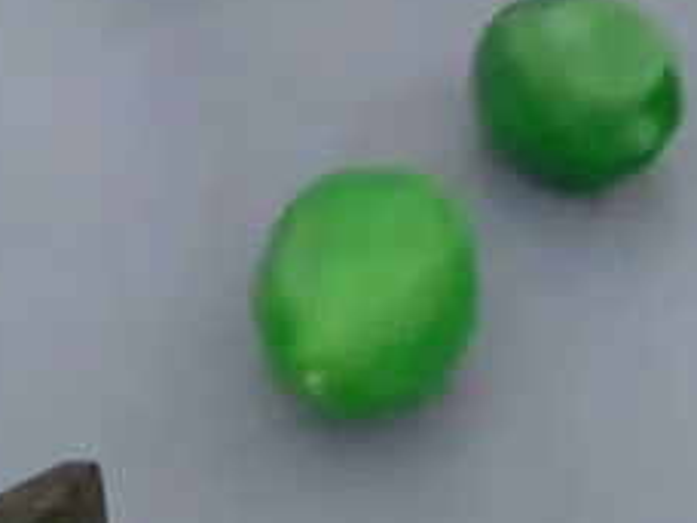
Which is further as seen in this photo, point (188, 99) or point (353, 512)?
point (188, 99)

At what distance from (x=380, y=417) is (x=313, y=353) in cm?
5.2

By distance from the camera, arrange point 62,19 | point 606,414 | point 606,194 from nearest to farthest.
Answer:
point 606,414
point 606,194
point 62,19

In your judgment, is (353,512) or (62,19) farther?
(62,19)

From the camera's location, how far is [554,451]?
0.991 feet

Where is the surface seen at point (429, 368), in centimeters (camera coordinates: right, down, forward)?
(2.3, 3.1, 28.1)

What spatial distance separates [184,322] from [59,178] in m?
0.090

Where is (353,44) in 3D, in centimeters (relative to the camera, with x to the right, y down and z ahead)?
(0.2, -9.5, 44.8)

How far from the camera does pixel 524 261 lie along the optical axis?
35.8 cm

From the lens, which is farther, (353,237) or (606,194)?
(606,194)

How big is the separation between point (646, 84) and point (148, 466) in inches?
8.45

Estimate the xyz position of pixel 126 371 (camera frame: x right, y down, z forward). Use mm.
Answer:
(-72, 36, 320)

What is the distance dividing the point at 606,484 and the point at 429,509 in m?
0.055

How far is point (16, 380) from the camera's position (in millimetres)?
317

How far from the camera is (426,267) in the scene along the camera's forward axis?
279 mm

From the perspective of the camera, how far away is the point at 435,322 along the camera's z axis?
0.917 ft

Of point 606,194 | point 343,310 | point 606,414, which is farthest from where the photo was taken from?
point 606,194

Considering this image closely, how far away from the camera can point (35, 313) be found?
337 mm

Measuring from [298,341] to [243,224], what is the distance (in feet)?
0.353

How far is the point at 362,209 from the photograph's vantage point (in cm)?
28.9

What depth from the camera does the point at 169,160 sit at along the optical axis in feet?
1.286

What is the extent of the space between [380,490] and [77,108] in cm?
21.6

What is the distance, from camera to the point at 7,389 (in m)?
0.314
